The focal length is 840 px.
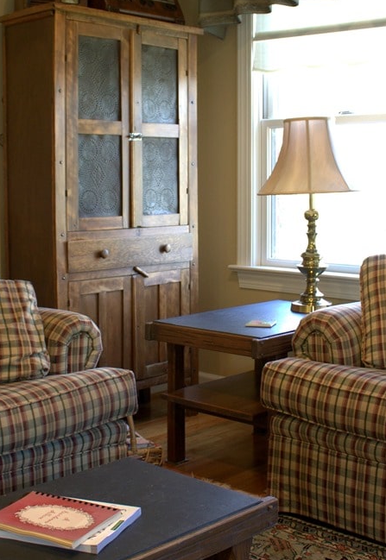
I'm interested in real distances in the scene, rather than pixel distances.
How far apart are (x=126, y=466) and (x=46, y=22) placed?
2134 mm

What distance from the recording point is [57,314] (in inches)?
118

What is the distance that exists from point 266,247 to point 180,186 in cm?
60

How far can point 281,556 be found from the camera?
7.99ft

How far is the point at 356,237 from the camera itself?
399 centimetres

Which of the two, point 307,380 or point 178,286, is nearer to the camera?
point 307,380

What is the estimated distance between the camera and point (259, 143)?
4.34 m

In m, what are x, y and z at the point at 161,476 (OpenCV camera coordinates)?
(-0.07, 0.47, 2.04)

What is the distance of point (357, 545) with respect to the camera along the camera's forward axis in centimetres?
252

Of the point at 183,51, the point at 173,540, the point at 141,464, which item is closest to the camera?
the point at 173,540

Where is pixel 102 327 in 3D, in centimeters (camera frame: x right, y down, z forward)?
(-40, 21, 376)

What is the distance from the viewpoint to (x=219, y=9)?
4175 mm

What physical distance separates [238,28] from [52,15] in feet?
3.82

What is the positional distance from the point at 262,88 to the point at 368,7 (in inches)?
29.5

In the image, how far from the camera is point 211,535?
1.75 metres

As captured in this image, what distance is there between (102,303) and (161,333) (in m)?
0.51

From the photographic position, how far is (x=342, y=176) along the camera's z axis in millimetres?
3416

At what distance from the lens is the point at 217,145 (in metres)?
4.50

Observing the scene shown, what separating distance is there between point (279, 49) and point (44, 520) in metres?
2.98

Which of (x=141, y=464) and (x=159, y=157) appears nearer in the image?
(x=141, y=464)

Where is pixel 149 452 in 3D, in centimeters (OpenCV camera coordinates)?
(-17, 66, 326)

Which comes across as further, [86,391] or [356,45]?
[356,45]

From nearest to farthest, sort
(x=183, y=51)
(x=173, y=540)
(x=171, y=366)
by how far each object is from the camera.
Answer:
(x=173, y=540) < (x=171, y=366) < (x=183, y=51)
